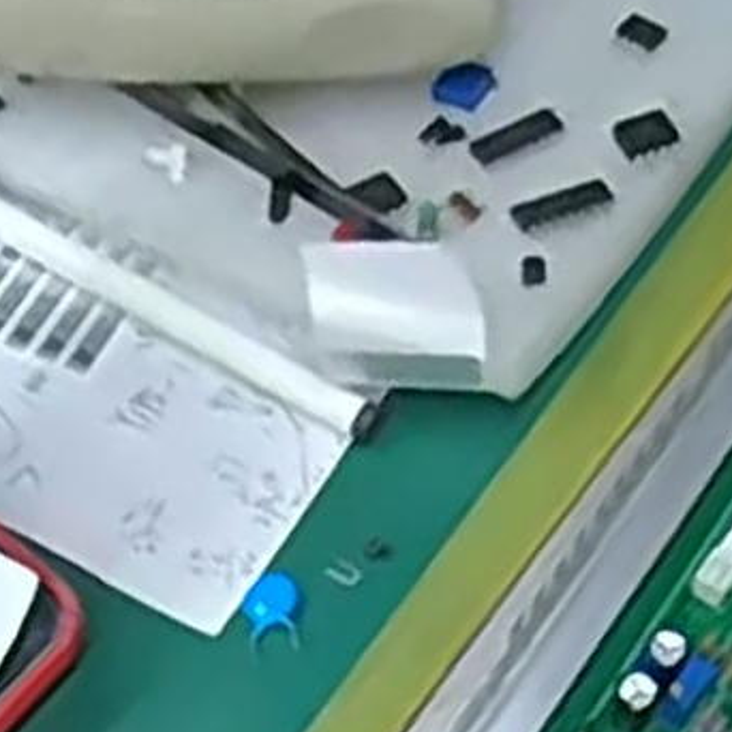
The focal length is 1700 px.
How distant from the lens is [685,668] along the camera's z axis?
0.292 m

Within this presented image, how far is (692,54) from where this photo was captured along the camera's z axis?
14.04 inches

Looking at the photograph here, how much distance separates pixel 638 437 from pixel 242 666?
0.272 feet

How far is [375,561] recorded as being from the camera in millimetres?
302

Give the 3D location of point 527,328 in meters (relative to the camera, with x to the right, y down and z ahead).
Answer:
(0.029, -0.007, 0.312)

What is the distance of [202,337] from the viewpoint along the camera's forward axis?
33.3 centimetres

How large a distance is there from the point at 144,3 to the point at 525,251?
0.285 ft

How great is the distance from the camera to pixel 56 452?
0.322 meters

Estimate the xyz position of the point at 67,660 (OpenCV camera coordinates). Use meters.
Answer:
(-0.051, 0.051, 0.288)

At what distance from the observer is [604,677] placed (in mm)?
296

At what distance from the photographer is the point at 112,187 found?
349mm

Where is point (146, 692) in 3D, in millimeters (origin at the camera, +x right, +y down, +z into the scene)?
(-38, 57, 292)

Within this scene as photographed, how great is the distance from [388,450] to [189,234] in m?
0.063

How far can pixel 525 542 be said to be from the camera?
0.297m

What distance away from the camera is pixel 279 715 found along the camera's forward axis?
286mm

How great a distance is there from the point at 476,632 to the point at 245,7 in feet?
0.419

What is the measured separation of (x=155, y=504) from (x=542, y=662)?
7.8 cm
